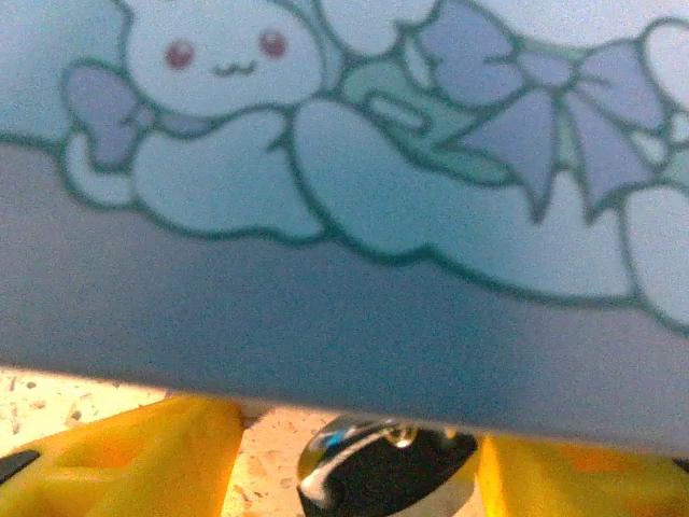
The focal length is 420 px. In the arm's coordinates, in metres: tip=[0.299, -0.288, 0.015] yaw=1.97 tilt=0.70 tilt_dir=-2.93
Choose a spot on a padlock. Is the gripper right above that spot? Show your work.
Padlock: at (377, 486)
Where the gripper would land: (350, 411)
Offset right in the picture ≈ 0.003 m
Offset up in the picture ≈ -0.012 m
Picture right, in the arm's axes = (cos(yaw), sin(yaw)) = (cos(1.97), sin(1.97)) = (-0.389, 0.921)
Picture up, in the arm's axes = (-sin(yaw), cos(yaw)) = (-0.921, -0.389)
Move = offset right × picture right + offset up × picture up = 0.003 × (-0.389, 0.921) + (-0.012) × (-0.921, -0.389) = (0.010, 0.007) m
Goal = tip + move = (0.299, -0.288) + (0.010, 0.007) = (0.309, -0.281) m
Length of the move = √(0.010² + 0.007²) = 0.012 m
Lined up (within 0.02 m)? 0.012 < 0.02, so yes
